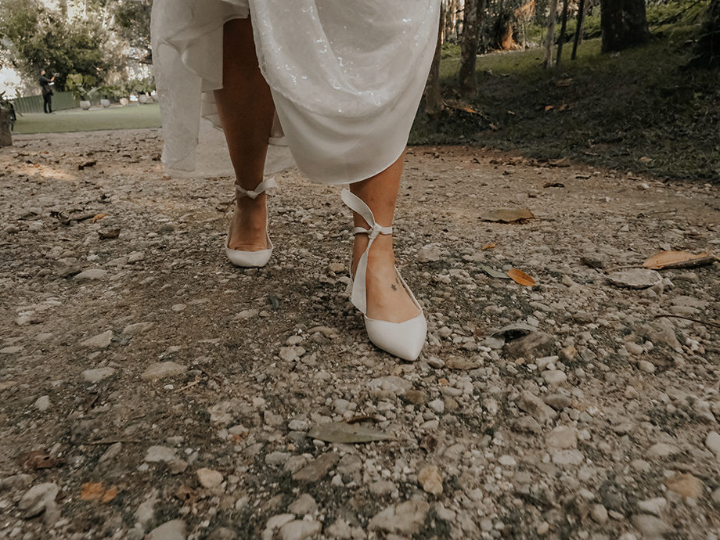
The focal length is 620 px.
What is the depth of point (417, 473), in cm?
64.5
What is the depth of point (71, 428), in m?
0.699
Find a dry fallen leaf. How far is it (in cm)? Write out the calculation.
Pixel: (347, 433)
Endpoints: (308, 431), (393, 436)
Apparent size = √((393 − 308)² + (436 − 431)²) = 85 px
True size ≈ 9.6 cm
Depth = focal length × true size ÷ apparent size = 620 × 9.6 ÷ 85 = 70.0 cm
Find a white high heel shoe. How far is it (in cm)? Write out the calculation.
Pixel: (378, 329)
Endpoints: (347, 189), (407, 360)
Apparent size = √((407 − 347)² + (360 − 189)²) = 181 px
True size ≈ 24.7 cm
Depth = focal length × true size ÷ apparent size = 620 × 24.7 ÷ 181 = 84.6 cm
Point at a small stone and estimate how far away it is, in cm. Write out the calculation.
Pixel: (401, 518)
Endpoints: (369, 525), (429, 511)
Apparent size = √((429 − 369)² + (525 − 511)²) = 62 px
True size ≈ 5.9 cm
Depth = focal length × true size ÷ apparent size = 620 × 5.9 ÷ 62 = 59.0 cm
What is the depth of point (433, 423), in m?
0.716
